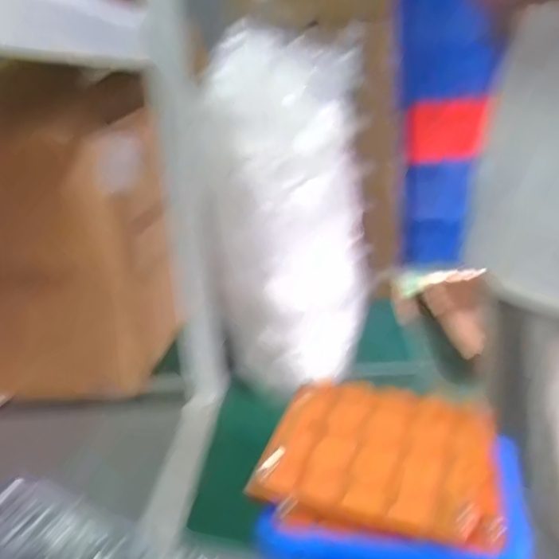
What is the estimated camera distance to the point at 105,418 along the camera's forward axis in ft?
2.516

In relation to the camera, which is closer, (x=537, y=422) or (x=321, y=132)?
(x=321, y=132)

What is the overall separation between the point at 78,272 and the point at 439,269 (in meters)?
2.207

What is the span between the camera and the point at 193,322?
776 mm

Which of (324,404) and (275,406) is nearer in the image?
(324,404)

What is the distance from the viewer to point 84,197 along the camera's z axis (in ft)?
2.419

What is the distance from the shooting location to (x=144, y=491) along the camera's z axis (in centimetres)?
74.2

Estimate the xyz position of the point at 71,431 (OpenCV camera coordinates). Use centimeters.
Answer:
(-27.8, 20.3, 75.9)

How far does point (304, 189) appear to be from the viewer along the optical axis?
2.460 feet

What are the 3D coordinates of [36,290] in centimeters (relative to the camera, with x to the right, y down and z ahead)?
(-33.3, 1.5, 77.7)

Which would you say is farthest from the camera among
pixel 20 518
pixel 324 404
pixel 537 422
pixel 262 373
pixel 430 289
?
pixel 430 289

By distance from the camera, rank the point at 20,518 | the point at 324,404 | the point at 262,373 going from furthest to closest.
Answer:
the point at 262,373
the point at 324,404
the point at 20,518

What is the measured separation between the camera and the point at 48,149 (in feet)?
2.385

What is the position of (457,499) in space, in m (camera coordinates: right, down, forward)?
(0.142, 0.176, 0.454)

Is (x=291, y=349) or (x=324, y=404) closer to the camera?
(x=324, y=404)

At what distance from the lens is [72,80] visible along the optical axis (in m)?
0.693

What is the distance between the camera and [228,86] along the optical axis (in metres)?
0.701

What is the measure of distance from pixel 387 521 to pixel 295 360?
12.90 inches

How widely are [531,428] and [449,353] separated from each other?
52.74 inches

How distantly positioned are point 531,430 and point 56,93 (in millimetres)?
855

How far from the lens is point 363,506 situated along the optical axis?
0.471m

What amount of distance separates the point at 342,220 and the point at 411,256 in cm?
181.9

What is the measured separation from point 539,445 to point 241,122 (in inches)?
27.17
